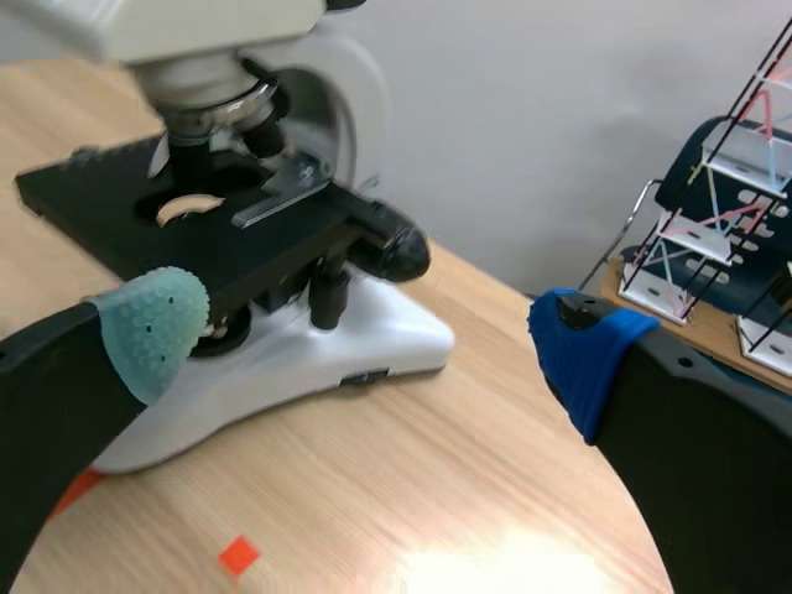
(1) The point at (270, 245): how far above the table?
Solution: 18.8 centimetres
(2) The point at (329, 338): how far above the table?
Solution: 6.1 centimetres
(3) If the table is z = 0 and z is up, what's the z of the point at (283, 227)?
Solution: 18.8 centimetres
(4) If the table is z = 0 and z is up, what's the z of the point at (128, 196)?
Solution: 18.7 centimetres
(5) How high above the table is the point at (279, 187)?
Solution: 18.9 centimetres
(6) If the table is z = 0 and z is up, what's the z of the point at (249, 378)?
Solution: 5.9 centimetres
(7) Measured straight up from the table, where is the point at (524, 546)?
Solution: 0.0 centimetres
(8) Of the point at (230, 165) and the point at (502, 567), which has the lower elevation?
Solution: the point at (502, 567)
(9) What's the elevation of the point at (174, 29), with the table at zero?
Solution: 28.5 centimetres
